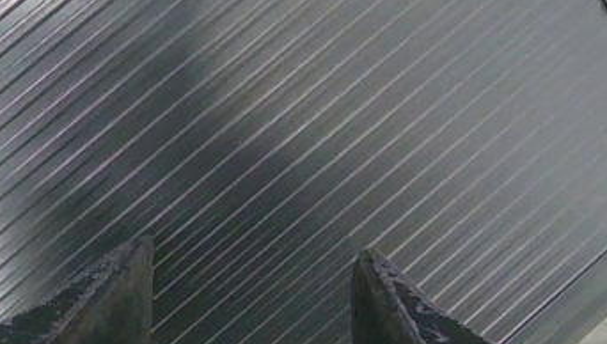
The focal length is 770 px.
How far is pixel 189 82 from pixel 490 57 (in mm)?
63

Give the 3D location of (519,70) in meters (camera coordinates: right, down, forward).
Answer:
(0.046, -0.022, 0.163)

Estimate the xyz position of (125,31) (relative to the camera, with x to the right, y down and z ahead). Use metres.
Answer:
(-0.033, -0.026, 0.141)

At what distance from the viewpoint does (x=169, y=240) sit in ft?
0.494

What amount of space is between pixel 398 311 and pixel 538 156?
0.249ft

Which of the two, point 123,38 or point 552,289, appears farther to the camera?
point 552,289

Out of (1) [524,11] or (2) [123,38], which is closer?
(2) [123,38]

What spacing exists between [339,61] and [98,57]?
1.84 inches

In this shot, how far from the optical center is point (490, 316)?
174mm

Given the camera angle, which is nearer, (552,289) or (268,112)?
(268,112)

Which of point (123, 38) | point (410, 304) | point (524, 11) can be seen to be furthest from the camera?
point (524, 11)

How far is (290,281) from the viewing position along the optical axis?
159 millimetres

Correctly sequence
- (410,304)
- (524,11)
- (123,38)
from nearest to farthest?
(410,304), (123,38), (524,11)

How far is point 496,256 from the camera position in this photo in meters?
0.171

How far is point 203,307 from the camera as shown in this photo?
0.155 metres

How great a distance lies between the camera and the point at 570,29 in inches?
6.48

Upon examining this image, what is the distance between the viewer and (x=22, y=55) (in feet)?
0.449

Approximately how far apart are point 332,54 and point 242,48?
1.8cm

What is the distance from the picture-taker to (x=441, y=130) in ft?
0.530

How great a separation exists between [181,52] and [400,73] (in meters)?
0.044

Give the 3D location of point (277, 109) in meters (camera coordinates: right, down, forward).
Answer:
(-0.005, -0.012, 0.151)

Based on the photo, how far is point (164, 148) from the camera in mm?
147
